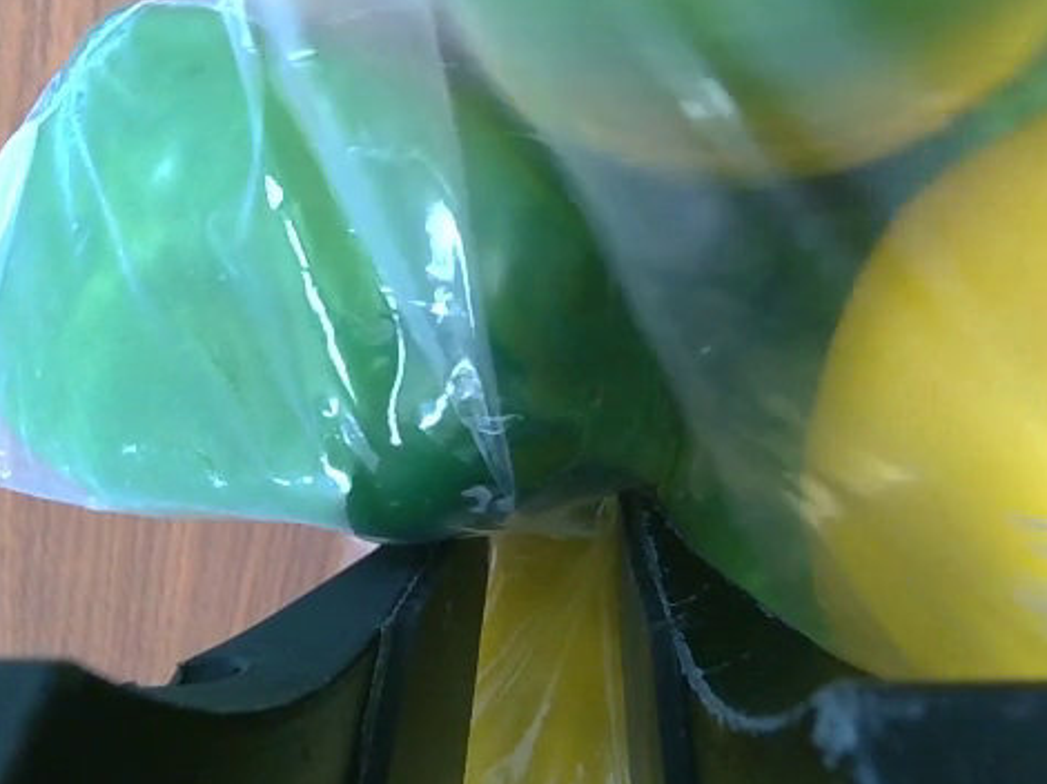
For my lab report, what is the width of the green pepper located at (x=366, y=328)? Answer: I'd say 6.2 centimetres.
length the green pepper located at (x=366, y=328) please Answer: Somewhere around 8.7 centimetres.
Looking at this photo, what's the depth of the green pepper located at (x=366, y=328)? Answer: It's about 10.7 centimetres away.
